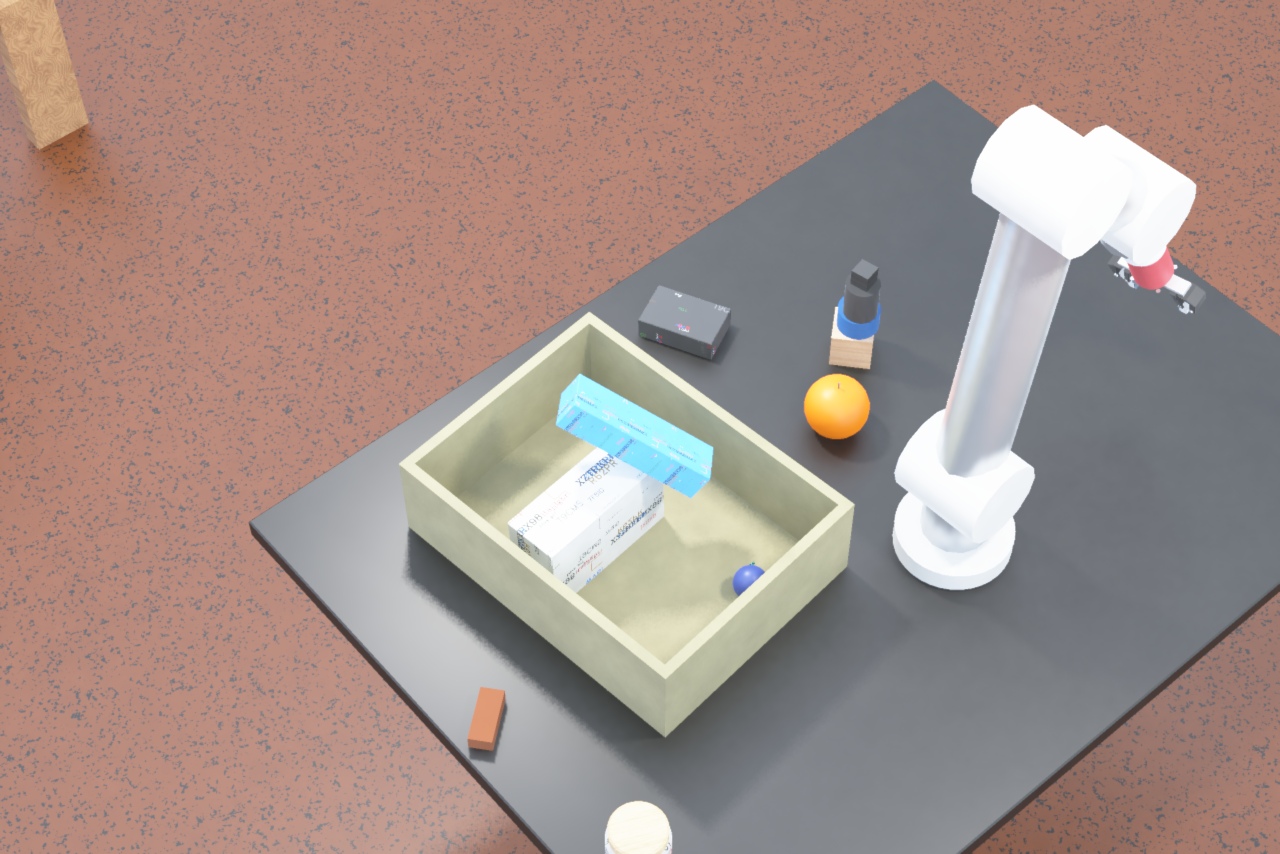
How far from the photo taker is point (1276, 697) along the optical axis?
3.186 metres

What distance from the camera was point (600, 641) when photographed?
7.625 feet

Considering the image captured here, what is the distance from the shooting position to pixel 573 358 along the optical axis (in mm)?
2570

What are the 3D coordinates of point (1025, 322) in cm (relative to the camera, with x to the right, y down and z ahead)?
(38.0, -10.3, 218.1)

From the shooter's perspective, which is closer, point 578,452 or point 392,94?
point 578,452

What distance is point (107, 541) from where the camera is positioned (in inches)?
132.42

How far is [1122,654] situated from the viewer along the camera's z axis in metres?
2.416

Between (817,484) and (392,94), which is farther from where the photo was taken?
(392,94)

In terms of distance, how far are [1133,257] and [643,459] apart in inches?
22.07

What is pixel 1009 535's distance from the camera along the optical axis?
2470 mm

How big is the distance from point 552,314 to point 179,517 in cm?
69.2

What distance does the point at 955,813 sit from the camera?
7.544 feet

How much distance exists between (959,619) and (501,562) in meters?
0.510

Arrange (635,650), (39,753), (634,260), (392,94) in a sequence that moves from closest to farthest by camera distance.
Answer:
(635,650)
(39,753)
(634,260)
(392,94)

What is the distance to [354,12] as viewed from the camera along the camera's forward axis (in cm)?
408.0

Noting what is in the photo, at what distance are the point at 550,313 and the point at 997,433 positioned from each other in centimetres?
144.5

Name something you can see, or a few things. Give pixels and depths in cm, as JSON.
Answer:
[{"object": "cylinder", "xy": [861, 302], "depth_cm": 257.3}]

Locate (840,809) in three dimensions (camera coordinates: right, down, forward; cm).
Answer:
(20.9, 39.8, 230.3)
